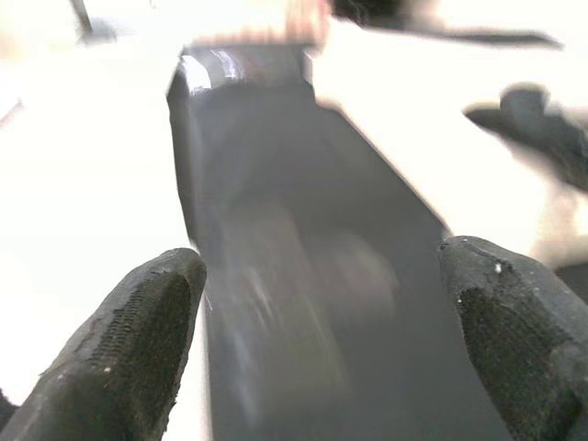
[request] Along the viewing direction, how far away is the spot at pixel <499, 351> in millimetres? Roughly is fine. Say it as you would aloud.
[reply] Seventy-three millimetres
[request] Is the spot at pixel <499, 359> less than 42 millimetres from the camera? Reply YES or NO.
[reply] NO
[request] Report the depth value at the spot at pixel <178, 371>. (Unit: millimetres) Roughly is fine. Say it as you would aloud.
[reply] Eighty-two millimetres
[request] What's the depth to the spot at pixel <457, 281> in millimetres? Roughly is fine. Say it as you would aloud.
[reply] Eighty-nine millimetres
